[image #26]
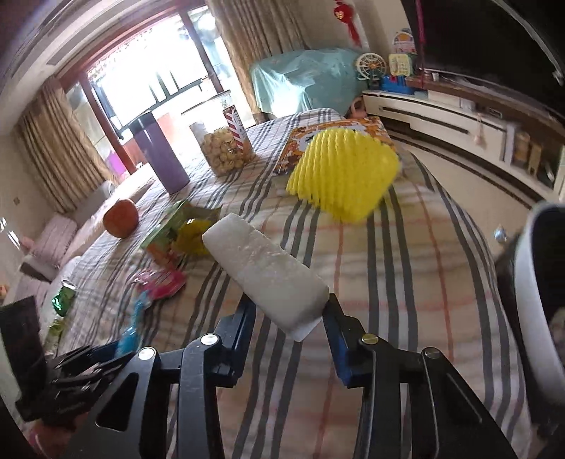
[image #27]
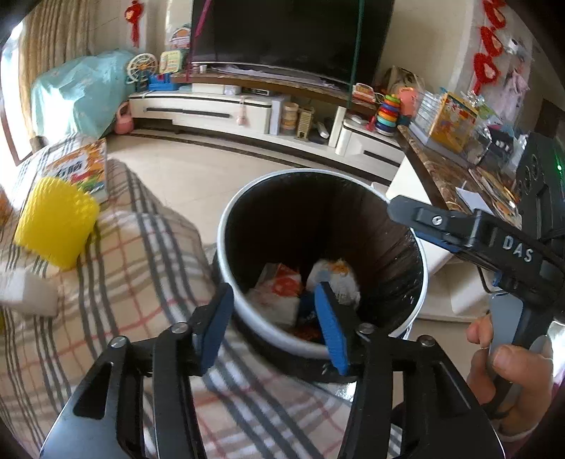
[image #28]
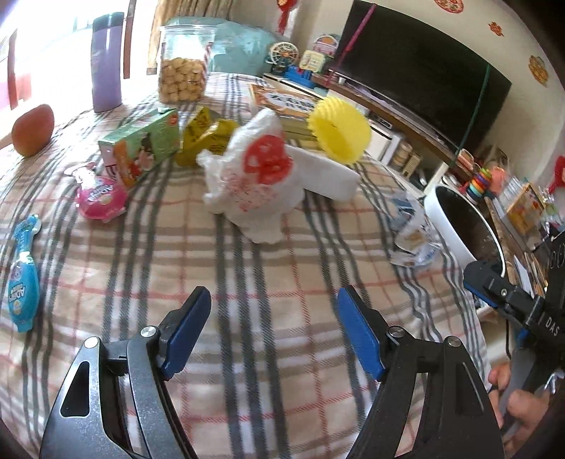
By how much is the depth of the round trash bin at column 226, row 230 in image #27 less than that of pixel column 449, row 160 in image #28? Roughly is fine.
0.7 m
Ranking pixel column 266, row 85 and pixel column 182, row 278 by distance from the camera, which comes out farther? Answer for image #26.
pixel column 266, row 85
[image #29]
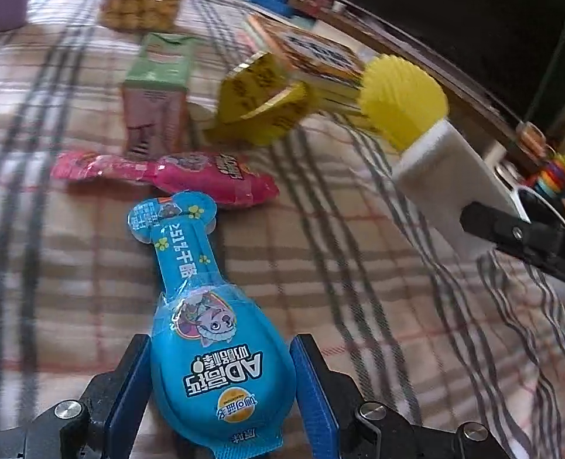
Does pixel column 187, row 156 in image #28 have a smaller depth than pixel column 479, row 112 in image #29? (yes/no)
yes
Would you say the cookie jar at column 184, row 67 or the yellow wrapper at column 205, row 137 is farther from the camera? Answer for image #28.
the cookie jar
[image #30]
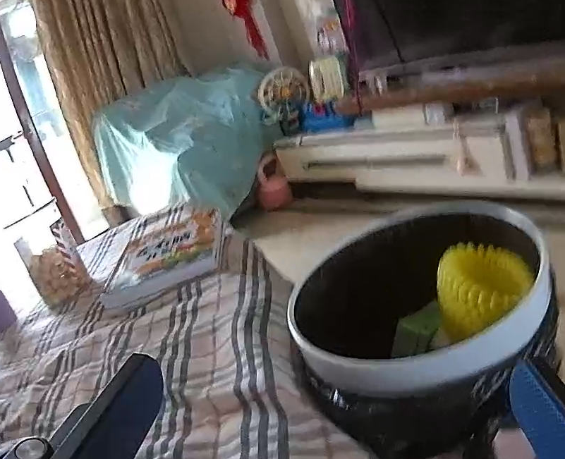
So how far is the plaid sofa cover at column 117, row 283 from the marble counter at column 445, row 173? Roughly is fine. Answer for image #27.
0.8 m
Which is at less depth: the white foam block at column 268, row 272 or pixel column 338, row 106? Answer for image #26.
the white foam block at column 268, row 272
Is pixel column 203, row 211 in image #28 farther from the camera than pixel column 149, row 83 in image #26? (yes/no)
no
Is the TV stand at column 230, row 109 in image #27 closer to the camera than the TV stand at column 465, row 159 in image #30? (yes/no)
yes
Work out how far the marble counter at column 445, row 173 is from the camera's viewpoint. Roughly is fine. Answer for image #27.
0.5 m
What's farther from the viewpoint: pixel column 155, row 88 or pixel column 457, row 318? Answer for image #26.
pixel column 155, row 88
